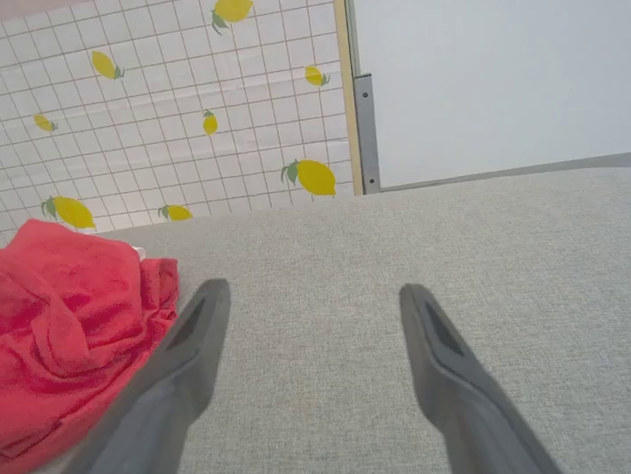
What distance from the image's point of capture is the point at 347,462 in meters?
0.197

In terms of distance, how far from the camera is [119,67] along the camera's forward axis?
0.863 meters

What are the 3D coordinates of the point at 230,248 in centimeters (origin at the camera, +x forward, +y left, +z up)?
(39.1, 7.6, -1.0)

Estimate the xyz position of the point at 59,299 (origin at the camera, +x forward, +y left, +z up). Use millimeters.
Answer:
(229, 139, -34)

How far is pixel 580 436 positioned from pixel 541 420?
0.055 ft

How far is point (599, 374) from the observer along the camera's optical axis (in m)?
0.222

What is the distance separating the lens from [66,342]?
0.718 ft

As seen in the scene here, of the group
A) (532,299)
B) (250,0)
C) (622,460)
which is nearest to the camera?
(622,460)

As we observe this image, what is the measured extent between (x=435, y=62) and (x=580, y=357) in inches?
37.39

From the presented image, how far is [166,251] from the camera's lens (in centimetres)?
40.2

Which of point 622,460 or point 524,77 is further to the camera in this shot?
point 524,77

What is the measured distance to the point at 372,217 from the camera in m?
0.414

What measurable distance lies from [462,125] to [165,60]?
2.357 feet

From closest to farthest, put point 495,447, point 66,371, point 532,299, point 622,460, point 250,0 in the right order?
point 495,447 → point 622,460 → point 66,371 → point 532,299 → point 250,0

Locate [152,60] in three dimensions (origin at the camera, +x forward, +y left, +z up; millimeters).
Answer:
(858, 323, 351)

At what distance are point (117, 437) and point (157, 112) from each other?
94.3 centimetres

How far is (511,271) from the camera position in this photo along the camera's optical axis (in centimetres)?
30.6

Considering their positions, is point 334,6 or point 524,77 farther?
point 524,77

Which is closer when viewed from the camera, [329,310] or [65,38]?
[329,310]

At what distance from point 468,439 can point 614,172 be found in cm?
48.8

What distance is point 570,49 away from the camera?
1.029 m

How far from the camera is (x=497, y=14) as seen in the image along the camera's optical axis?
0.994 meters

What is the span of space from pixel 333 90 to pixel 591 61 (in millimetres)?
642
